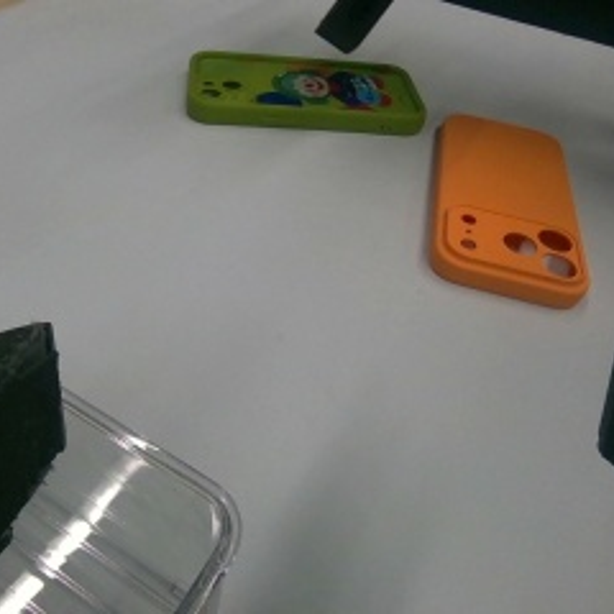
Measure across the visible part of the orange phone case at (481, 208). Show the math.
Actual size ≈ 7.8 cm
Endpoints: (430, 204), (577, 218)
Apparent size = √((577 - 430)² + (218 - 204)²) = 148 px
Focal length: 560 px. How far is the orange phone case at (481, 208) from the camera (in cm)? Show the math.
Depth = focal length × actual size / apparent size = 560 × 7.8 / 148 = 29.5 cm
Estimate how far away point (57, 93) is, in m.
0.340
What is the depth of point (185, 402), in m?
0.203
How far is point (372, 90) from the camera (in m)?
0.364
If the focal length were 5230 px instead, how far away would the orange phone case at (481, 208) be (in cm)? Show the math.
Depth = focal length × actual size / apparent size = 5230 × 7.8 / 148 = 275.6 cm
